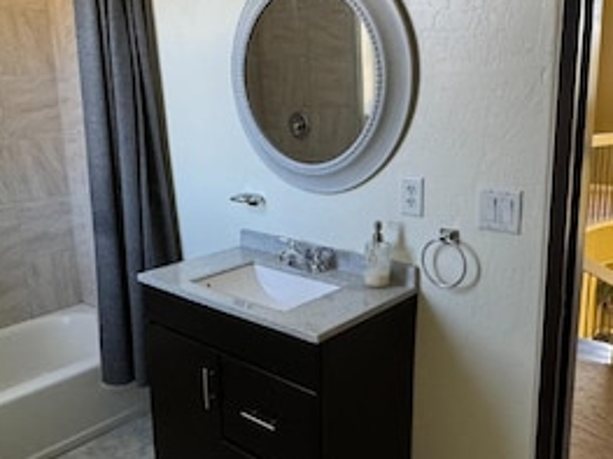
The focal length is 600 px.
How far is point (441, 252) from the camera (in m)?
1.750
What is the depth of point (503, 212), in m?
1.607
